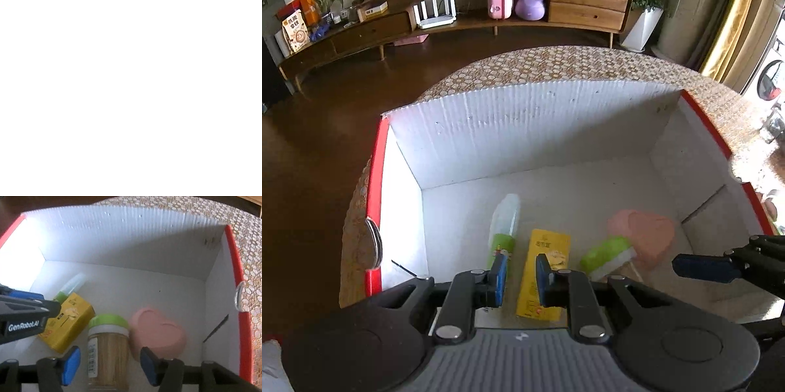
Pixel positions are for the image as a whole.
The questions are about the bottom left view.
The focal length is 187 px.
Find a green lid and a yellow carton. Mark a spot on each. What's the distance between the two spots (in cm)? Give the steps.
Green lid: pixel (109, 319), depth ≈ 18.9 cm
Yellow carton: pixel (68, 329), depth ≈ 20.3 cm
Offset across the image ≈ 4.8 cm
Depth offset = 20.3 - 18.9 = 1.4 cm
Straight-line distance = √(offset across the image² + depth offset²) = √(4.8² + 1.4²) = 5.0 cm
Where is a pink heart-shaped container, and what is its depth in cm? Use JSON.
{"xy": [158, 334], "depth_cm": 19.7}
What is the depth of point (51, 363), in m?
0.089
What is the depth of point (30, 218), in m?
0.227
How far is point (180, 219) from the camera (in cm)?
18.1
